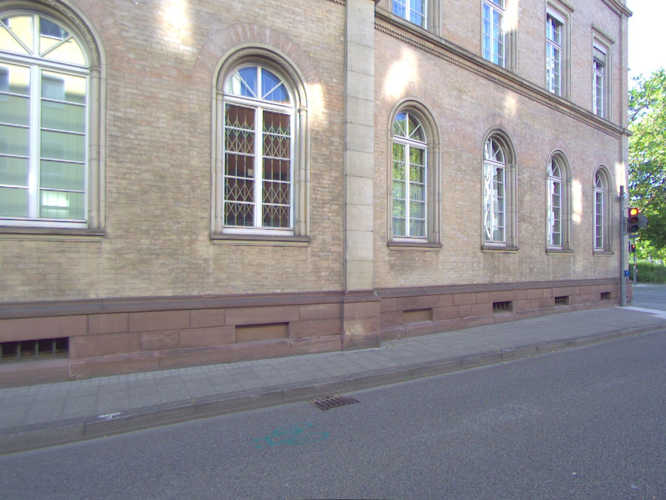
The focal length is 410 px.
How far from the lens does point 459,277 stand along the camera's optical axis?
30.0 ft

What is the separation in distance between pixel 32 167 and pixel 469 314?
8.24m

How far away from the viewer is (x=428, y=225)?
28.5ft

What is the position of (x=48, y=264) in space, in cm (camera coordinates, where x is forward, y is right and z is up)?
(517, -349, -18)

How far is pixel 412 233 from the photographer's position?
873cm

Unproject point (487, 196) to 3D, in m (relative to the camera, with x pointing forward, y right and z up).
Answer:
(10.15, 3.88, 1.29)

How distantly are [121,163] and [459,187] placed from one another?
22.0 ft

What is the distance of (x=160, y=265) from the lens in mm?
5741

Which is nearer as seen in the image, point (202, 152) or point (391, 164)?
point (202, 152)

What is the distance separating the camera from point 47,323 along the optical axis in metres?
5.07

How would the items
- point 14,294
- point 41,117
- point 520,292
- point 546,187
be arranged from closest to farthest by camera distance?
point 14,294 → point 41,117 → point 520,292 → point 546,187

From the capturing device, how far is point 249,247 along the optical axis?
629 centimetres

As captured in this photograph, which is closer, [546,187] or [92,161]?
[92,161]

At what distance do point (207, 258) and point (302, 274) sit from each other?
4.95ft

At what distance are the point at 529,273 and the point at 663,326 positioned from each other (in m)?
3.19

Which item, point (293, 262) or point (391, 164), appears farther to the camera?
point (391, 164)

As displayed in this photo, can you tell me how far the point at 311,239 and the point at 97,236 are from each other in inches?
118

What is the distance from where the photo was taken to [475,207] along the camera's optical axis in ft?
31.1

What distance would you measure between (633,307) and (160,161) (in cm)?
1414

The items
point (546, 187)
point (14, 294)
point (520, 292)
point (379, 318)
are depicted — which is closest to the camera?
point (14, 294)

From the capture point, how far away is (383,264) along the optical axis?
7797mm

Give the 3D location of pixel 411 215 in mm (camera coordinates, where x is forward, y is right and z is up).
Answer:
(8554, 1648, 689)

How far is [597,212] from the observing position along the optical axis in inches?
551
